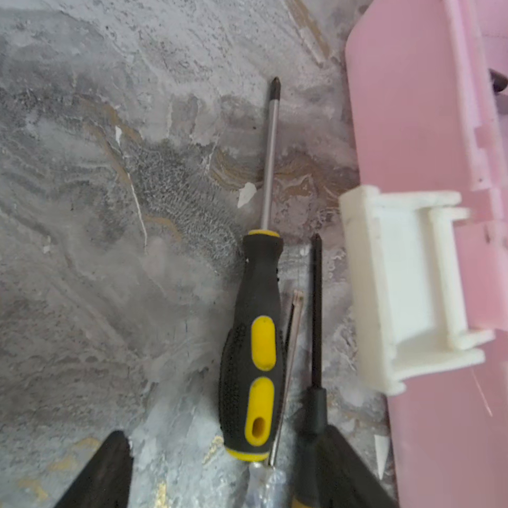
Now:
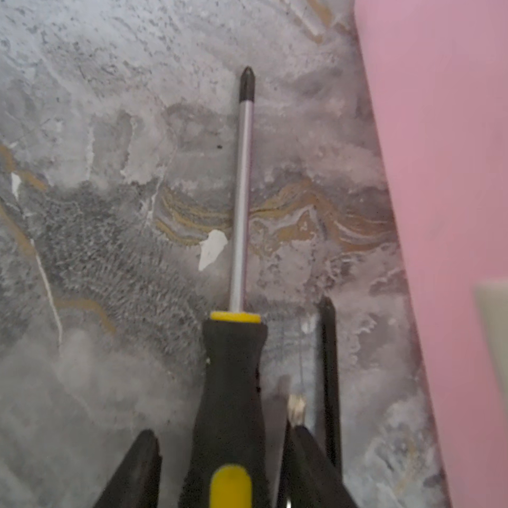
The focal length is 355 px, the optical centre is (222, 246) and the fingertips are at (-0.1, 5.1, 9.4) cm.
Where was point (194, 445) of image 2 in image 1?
[237, 313]
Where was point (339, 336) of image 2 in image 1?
[323, 259]
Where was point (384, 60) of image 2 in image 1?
[362, 86]
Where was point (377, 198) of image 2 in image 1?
[351, 175]
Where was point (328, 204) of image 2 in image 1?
[320, 175]
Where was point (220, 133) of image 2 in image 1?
[255, 119]
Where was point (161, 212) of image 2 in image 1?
[214, 166]
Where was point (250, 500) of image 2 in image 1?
[274, 336]
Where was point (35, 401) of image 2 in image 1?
[127, 281]
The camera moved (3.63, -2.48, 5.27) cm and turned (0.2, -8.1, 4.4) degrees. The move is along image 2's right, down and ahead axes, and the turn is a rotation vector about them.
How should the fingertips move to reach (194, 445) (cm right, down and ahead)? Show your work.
Same point in image 1: (237, 313)
Lens distortion: small
Corrected for the turn = (237, 313) rotated by (-0.2, 8.1, -4.4) degrees = (293, 312)
Shift in y = 312 - 445 = -133 px
Pixels from centre = 312 - 246 = 66 px
Depth = (focal length * move down - pixels from centre * move ahead) / shift = (355 * (-2.48) - 66 * 5.27) / (-133) = (-880.4 - 347.82) / (-133) = -1228.22 / (-133) = 9.2 cm
Right of the camera ≈ -0.7 cm
Down from the camera ≈ 4.8 cm
Offset = (right, down, depth) - fingertips = (-0.7, 4.8, 9.2) - (-0.1, 5.1, 9.4) = (-0.6, -0.3, -0.2) cm
If I closed now, would that point be between the fingertips? yes
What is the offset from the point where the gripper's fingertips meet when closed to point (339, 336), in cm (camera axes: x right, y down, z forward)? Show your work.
Same point in image 1: (323, 259)
Lens distortion: small
Corrected for the turn = (323, 259) rotated by (-0.2, 8.1, -4.4) degrees = (381, 251)
Shift in y = 251 - 336 = -85 px
Pixels from centre = 251 - 246 = 5 px
Depth = (focal length * move down - pixels from centre * move ahead) / shift = (355 * (-2.48) - 5 * 5.27) / (-85) = (-880.4 - 26.35) / (-85) = -906.75 / (-85) = 10.7 cm
Right of the camera ≈ 3.5 cm
Down from the camera ≈ 2.5 cm
Offset = (right, down, depth) - fingertips = (3.5, 2.5, 10.7) - (-0.1, 5.1, 9.4) = (3.6, -2.6, 1.3) cm
If I closed now, would that point be between the fingertips? no
